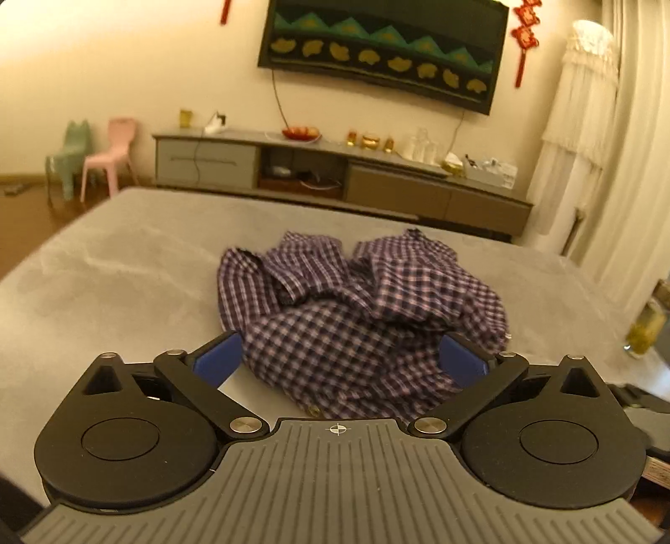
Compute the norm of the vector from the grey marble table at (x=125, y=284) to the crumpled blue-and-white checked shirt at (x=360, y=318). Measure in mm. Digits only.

353

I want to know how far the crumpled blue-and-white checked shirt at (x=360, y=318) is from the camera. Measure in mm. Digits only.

280

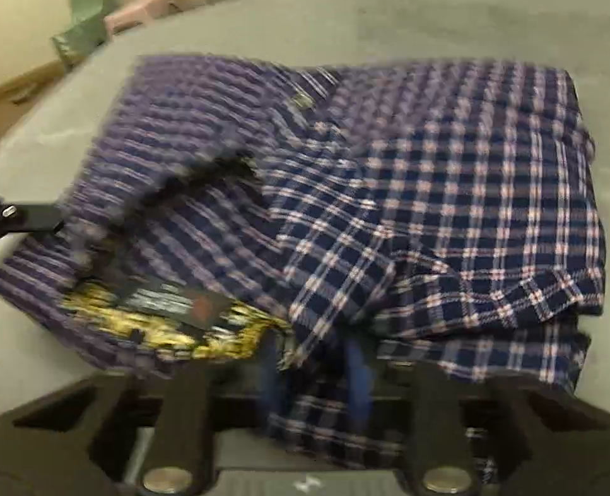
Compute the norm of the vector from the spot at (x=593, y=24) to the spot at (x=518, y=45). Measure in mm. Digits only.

94

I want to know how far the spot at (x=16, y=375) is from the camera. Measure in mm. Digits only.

283

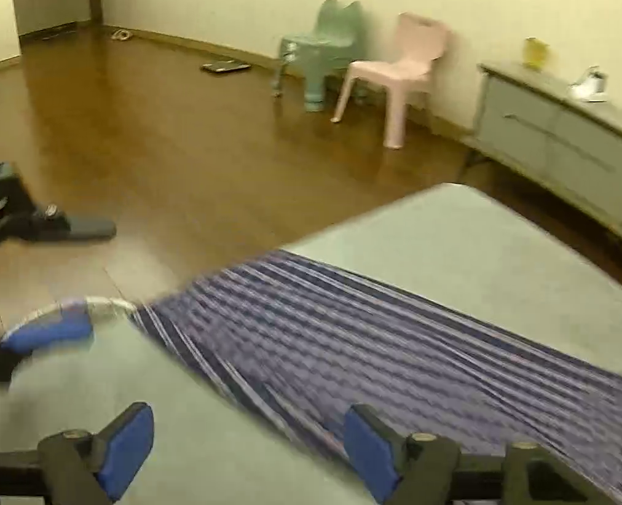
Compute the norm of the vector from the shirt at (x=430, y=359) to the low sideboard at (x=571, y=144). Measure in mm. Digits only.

1262

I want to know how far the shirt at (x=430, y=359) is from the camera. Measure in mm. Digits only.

327

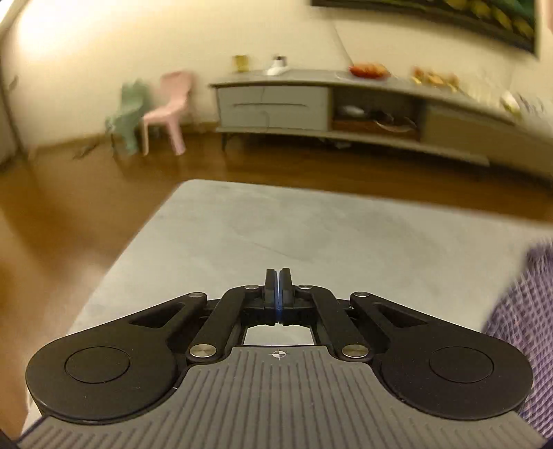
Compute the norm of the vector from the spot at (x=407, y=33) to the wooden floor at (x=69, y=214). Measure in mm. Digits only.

2266

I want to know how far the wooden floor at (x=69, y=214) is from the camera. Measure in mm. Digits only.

1196

